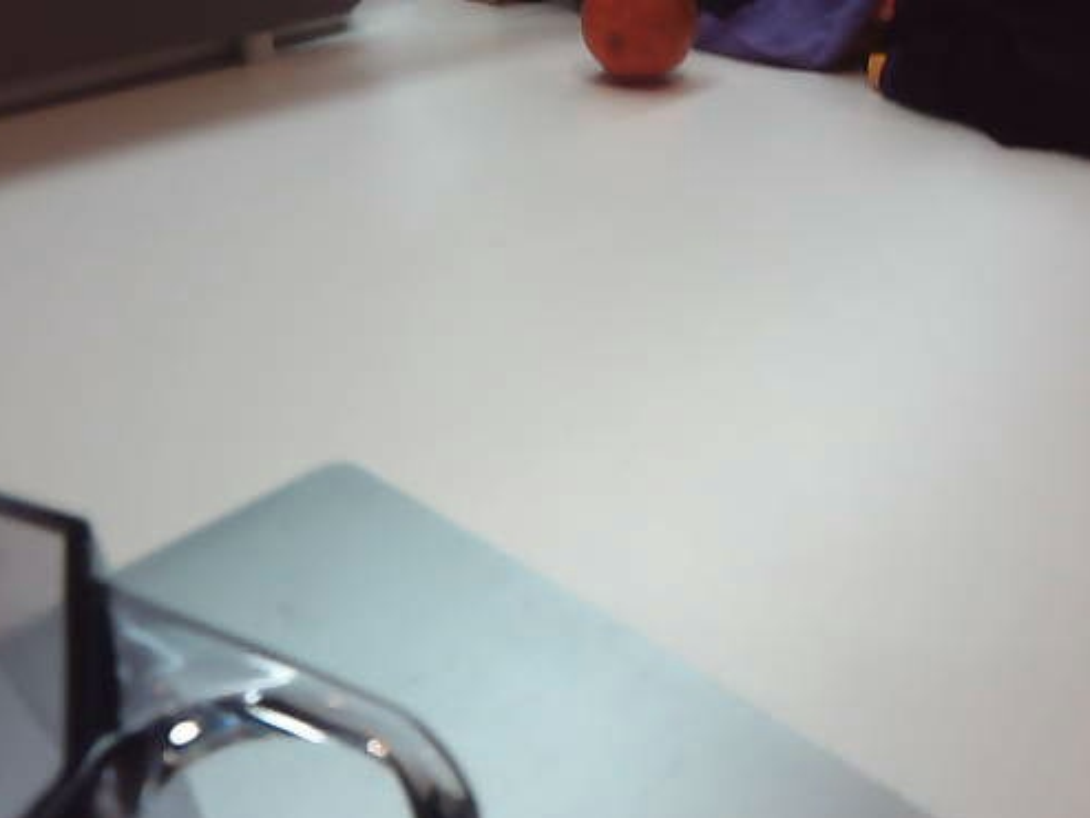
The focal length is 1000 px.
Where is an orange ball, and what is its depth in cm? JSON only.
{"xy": [635, 34], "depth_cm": 66.0}
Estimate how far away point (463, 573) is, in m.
0.256
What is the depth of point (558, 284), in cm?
44.3
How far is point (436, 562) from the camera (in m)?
0.259
